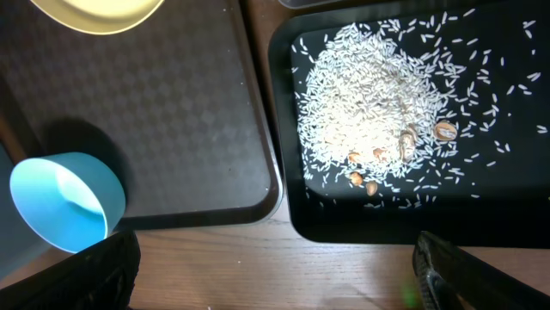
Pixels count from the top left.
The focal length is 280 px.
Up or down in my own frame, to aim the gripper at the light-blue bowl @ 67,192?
Down.
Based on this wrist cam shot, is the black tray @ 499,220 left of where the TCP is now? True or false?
False.
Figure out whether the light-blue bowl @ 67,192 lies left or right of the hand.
Left.
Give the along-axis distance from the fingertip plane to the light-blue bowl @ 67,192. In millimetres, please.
Approx. 222 millimetres.
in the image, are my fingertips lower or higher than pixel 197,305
Higher.
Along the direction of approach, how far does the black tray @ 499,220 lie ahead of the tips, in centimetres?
Approx. 12.4 centimetres.
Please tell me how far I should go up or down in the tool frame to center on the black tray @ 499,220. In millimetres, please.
81 millimetres down.
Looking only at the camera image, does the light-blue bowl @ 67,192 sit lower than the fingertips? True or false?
False.
